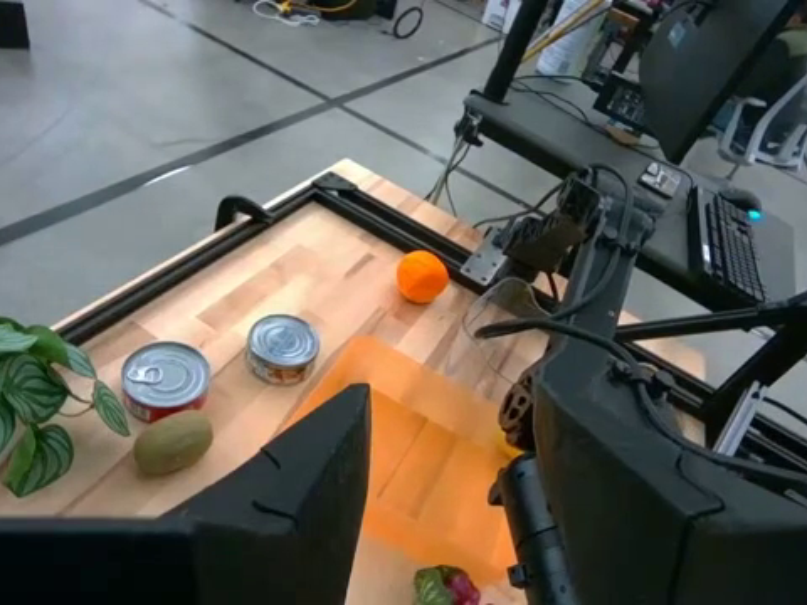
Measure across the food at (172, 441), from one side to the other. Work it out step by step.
Physical size ≈ 4.9 cm
Edges: (163, 420), (184, 468)
Apparent size = √((184 - 163)² + (468 - 420)²) = 52 px
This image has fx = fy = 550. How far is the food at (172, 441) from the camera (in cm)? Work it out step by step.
Depth = focal length · physical size / apparent size = 550 · 4.9 / 52 = 51.8 cm
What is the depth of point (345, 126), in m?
3.063
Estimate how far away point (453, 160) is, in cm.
135.1
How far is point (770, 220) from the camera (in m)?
1.343
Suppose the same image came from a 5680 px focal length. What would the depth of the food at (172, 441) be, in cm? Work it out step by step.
Depth = focal length · physical size / apparent size = 5680 · 4.9 / 52 = 535.2 cm
